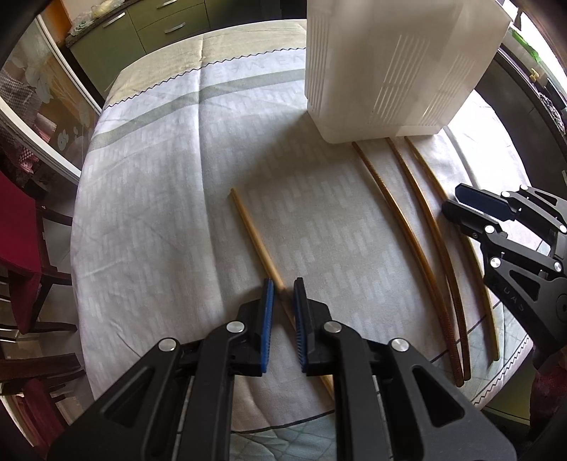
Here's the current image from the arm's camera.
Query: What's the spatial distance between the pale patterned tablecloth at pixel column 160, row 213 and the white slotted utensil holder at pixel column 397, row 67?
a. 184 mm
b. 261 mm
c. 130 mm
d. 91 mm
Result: a.
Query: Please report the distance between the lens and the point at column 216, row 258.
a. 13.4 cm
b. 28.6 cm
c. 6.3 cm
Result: a.
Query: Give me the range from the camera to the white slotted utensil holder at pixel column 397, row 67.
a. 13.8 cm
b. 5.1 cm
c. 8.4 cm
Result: c.
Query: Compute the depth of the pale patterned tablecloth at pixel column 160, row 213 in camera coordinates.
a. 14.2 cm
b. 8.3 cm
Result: a.
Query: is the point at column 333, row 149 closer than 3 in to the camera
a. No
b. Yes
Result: a.
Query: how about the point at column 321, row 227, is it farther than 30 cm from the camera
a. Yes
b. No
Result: b.
